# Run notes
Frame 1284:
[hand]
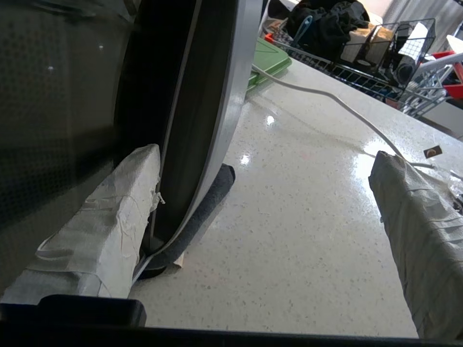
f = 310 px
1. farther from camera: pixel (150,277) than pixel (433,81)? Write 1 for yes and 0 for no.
0
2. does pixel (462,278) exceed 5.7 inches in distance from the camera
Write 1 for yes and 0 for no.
0
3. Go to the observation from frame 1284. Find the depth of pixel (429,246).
Estimated at 3.4 inches.
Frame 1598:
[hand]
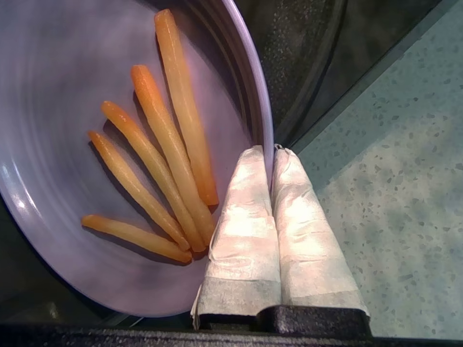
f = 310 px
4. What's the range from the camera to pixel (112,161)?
Depth: 7.1 inches.
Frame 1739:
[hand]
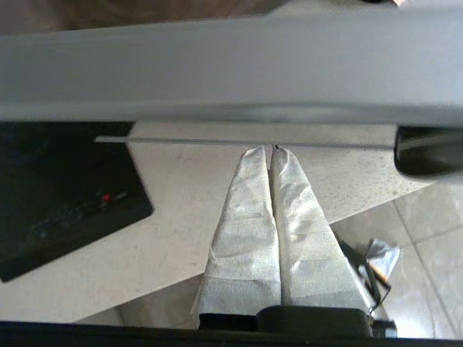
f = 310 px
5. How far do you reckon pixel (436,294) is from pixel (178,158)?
roughly 44.4 inches
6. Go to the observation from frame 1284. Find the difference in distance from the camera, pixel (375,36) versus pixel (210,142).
My estimate is 36.2 inches.
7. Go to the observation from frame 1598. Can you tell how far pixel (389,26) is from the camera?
6.3 inches, roughly.
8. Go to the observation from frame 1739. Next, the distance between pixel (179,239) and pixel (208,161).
4.4 inches
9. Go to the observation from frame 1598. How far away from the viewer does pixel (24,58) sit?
Around 7.0 inches.
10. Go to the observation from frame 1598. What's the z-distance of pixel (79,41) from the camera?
Roughly 6.9 inches.
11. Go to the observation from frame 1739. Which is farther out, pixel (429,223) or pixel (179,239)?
The farther one is pixel (429,223).
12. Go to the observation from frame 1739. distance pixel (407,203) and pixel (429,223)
Looks like 3.9 inches.
